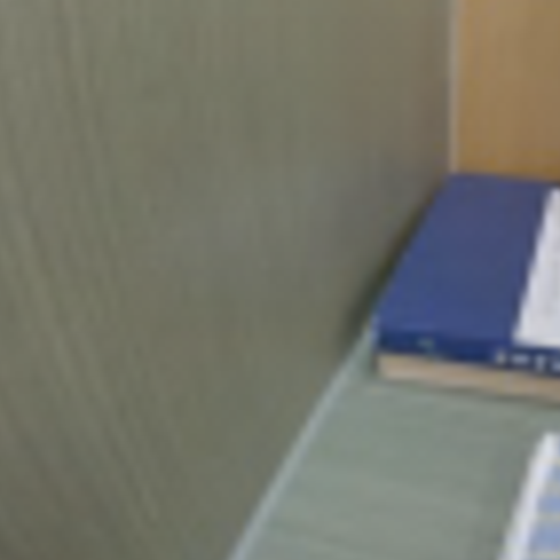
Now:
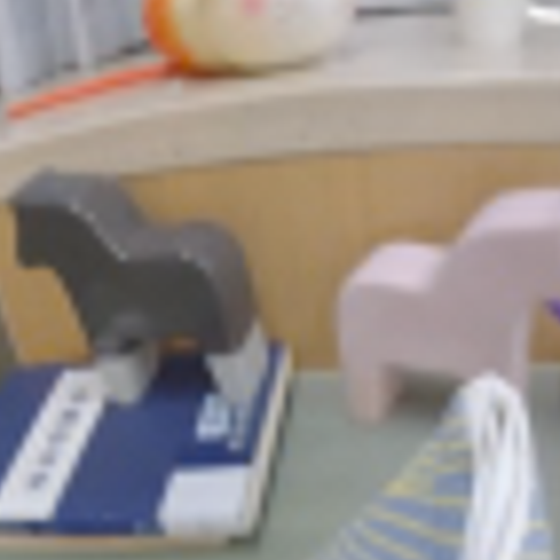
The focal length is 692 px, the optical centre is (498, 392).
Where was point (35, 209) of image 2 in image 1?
out of view
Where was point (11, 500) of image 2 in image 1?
[547, 325]
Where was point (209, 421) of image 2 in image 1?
out of view
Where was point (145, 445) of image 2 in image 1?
out of view
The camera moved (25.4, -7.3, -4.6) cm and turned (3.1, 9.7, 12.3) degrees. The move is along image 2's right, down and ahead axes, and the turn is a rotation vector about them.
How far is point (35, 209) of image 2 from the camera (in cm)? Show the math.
In image 1: out of view, so can't triangulate
Depth by eye ≈ 30.7 cm
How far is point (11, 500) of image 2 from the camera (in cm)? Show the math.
In image 1: (547, 325)
Lens distortion: too large to triangulate
Depth by eye ≈ 32.6 cm
